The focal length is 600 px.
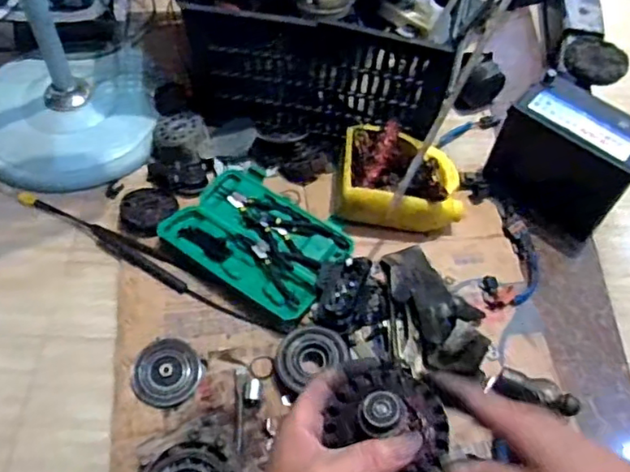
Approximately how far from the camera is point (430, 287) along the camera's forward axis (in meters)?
1.050

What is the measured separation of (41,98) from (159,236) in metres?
0.403

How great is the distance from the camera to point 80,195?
1124mm

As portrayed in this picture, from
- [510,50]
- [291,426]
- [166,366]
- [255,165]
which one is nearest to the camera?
[291,426]

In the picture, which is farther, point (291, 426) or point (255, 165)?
point (255, 165)

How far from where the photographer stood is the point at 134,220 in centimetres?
105.0

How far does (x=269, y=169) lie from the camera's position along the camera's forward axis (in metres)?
1.148

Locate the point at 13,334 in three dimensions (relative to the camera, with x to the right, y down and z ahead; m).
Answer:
(-0.487, 0.159, 0.964)

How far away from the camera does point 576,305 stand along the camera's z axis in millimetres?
1082

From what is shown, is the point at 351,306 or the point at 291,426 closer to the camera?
the point at 291,426

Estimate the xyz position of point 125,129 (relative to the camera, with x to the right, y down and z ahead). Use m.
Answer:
(-0.375, -0.211, 1.180)

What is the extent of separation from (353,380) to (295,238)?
661 mm

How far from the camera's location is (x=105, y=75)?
4.042 feet

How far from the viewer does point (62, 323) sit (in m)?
0.977

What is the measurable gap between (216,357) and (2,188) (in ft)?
1.775

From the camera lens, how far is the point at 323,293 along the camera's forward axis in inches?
38.65

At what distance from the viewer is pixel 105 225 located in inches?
42.68

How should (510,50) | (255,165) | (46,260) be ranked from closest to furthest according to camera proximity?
(46,260)
(255,165)
(510,50)

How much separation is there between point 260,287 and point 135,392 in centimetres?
25.2

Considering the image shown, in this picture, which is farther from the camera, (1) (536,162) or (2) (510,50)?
(2) (510,50)

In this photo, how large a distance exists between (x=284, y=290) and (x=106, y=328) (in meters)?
0.296

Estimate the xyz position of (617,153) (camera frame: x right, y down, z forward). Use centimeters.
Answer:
(49.8, -13.6, 98.2)

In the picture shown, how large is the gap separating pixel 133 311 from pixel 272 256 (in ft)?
0.809
